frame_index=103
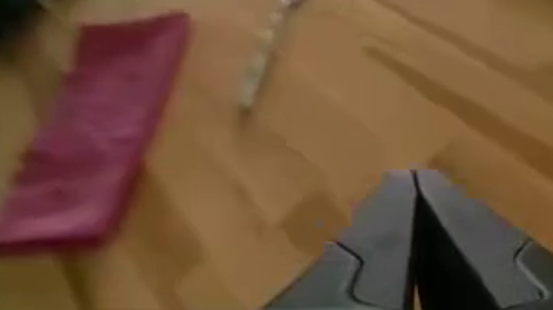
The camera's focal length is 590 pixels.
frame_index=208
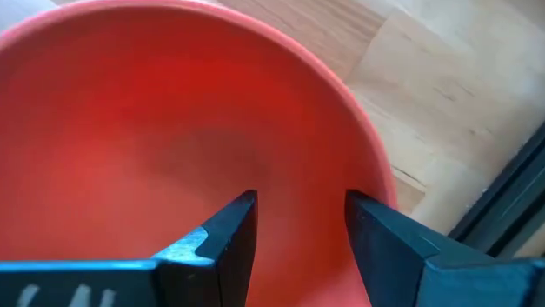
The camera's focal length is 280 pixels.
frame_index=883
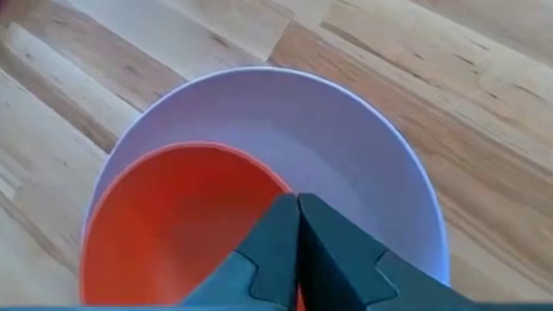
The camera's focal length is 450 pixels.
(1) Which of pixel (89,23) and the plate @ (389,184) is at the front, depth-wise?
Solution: The plate @ (389,184)
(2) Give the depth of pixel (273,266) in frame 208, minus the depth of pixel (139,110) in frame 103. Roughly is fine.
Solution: -370 millimeters
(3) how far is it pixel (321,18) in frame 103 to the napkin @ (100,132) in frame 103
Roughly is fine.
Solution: 208 millimeters
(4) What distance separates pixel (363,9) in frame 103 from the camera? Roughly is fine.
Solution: 482 millimeters
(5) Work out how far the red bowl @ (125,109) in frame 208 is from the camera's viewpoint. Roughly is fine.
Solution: 128 millimeters
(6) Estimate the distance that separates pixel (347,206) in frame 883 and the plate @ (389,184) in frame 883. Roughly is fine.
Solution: 33 millimeters
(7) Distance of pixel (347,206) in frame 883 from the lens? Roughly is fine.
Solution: 320 millimeters
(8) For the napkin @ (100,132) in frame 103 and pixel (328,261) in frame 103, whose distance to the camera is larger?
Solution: The napkin @ (100,132) in frame 103
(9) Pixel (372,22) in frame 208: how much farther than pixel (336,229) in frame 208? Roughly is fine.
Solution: 21 millimeters
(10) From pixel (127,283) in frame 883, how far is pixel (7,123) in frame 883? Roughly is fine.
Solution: 226 millimeters
